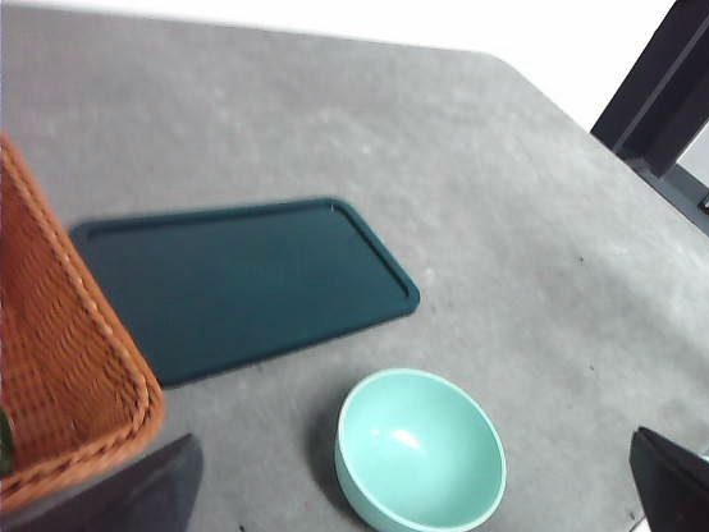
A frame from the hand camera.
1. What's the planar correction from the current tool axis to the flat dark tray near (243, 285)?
Left 14.6 cm and down 8.1 cm
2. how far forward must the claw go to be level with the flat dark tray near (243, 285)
Approximately 35.3 cm
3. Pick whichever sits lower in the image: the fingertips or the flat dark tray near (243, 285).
The fingertips
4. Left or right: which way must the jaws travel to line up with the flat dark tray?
Left
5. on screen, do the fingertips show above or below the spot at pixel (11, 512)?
Above
